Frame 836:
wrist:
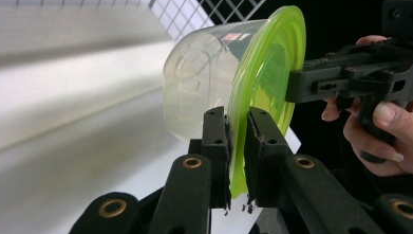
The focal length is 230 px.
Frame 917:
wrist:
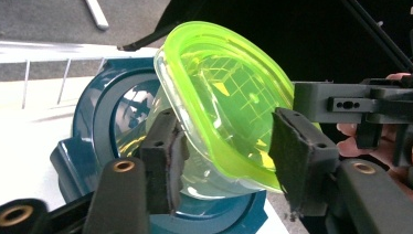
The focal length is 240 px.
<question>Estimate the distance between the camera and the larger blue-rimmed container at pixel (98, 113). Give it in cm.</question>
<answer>14.3 centimeters</answer>
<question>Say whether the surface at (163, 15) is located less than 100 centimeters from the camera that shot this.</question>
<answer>no</answer>
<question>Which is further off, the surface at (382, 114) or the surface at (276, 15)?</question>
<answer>the surface at (276, 15)</answer>
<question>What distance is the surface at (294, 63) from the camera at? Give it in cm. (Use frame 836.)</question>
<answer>17.0 centimeters</answer>
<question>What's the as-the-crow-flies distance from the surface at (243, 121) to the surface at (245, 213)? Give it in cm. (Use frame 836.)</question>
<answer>28.8 centimeters</answer>
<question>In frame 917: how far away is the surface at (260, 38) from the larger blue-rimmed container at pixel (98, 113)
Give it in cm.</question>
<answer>122.6 centimeters</answer>
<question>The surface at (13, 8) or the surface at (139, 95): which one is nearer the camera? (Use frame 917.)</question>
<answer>the surface at (139, 95)</answer>
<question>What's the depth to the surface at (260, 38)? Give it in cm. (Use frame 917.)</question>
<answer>124.9 centimeters</answer>
